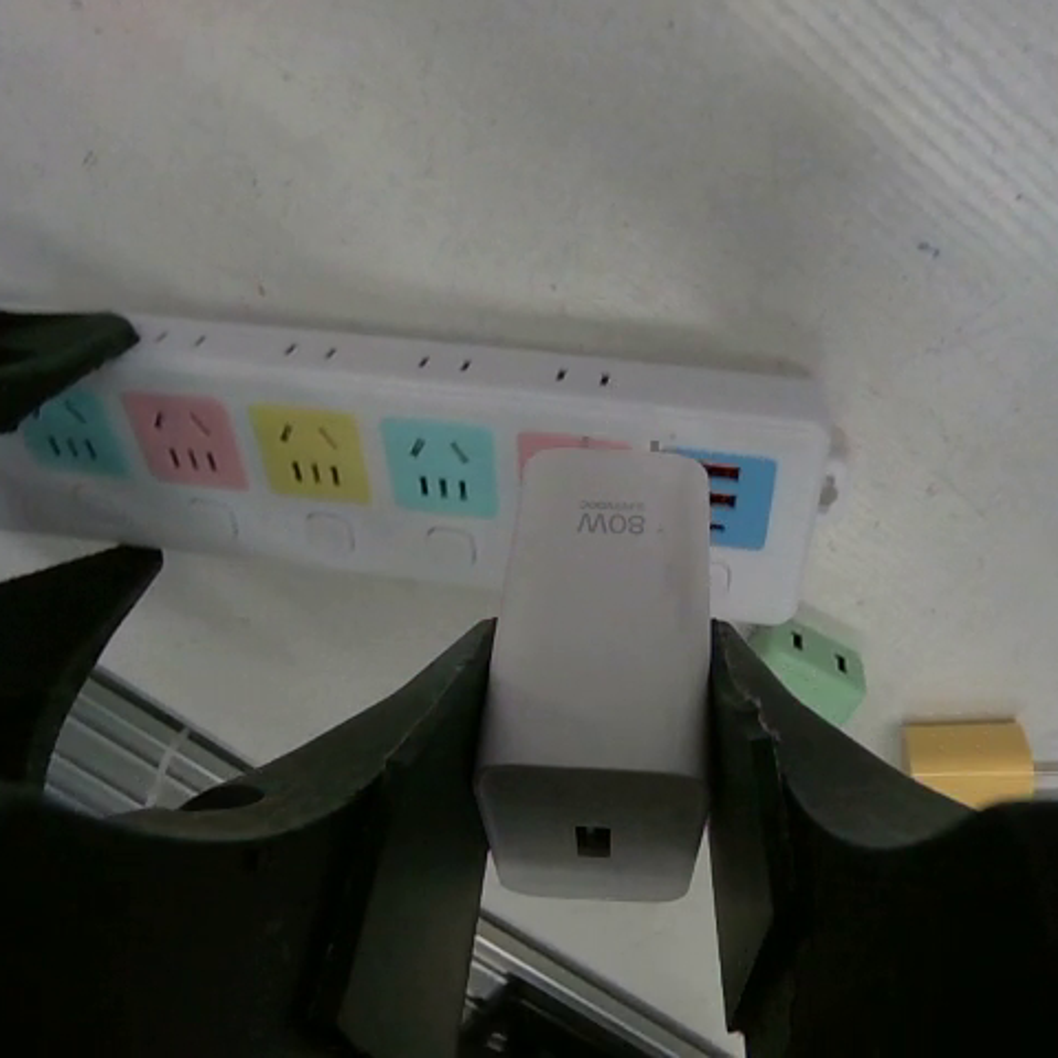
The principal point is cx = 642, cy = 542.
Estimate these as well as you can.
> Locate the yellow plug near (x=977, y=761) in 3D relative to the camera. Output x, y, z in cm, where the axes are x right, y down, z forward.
(11.9, 7.8, 30.6)
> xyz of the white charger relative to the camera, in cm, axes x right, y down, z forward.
(-0.7, 2.9, 11.0)
